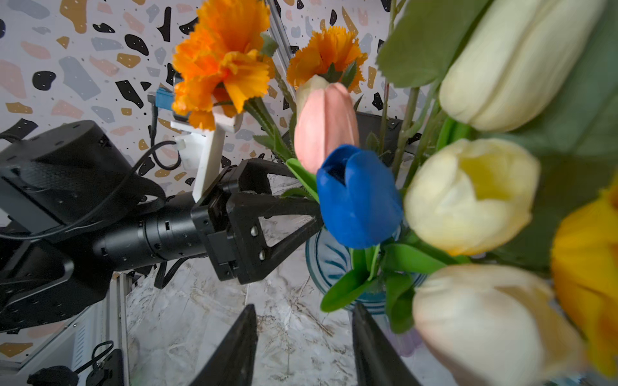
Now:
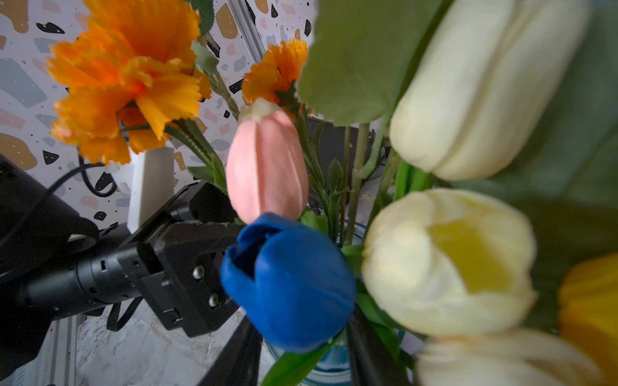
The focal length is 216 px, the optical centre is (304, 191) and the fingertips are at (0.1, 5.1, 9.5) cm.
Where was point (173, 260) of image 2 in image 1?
[239, 218]
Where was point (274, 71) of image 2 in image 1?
[317, 55]
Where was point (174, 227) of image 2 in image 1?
[236, 194]
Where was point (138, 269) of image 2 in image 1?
[207, 227]
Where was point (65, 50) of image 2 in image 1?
[185, 51]
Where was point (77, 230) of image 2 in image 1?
[155, 193]
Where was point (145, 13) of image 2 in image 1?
[233, 16]
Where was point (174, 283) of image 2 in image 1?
[237, 237]
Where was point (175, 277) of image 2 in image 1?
[238, 232]
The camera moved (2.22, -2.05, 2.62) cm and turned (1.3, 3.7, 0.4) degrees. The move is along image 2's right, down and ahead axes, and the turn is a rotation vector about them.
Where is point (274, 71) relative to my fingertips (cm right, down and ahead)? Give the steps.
Match in image 1: (317, 55)
Lens distortion: small
Without the rotation = (317, 55) rotated by (-1.3, -3.7, -0.4) degrees = (302, 62)
Parallax in x = 302 - 274 = 28 px
Pixels from centre = 302 - 304 = -2 px
Depth = (focal length * move right - pixels from centre * move ahead) / parallax = (216 * 2.22 - (-2) * 2.62) / 28 = (479.52 - (-5.24)) / 28 = 484.76 / 28 = 17.3 cm
Right of the camera ≈ -2.4 cm
Down from the camera ≈ -9.0 cm
Offset = (right, down, depth) - fingertips = (-2.4, -9.0, 17.3) - (0.1, 5.1, 9.5) = (-2.5, -14.1, 7.8) cm
Would closing now pinch that exact spot? no
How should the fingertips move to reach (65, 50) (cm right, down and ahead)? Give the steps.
Match in image 1: (185, 51)
Lens distortion: small
Without the rotation = (185, 51) rotated by (-1.3, -3.7, -0.4) degrees = (167, 54)
Parallax in x = 167 - 65 = 102 px
Pixels from centre = 167 - 304 = -137 px
Depth = (focal length * move right - pixels from centre * move ahead) / parallax = (216 * 2.22 - (-137) * 2.62) / 102 = (479.52 - (-358.94)) / 102 = 838.46 / 102 = 8.2 cm
Right of the camera ≈ -9.1 cm
Down from the camera ≈ -5.0 cm
Offset = (right, down, depth) - fingertips = (-9.1, -5.0, 8.2) - (0.1, 5.1, 9.5) = (-9.2, -10.1, -1.3) cm
Would closing now pinch that exact spot? no
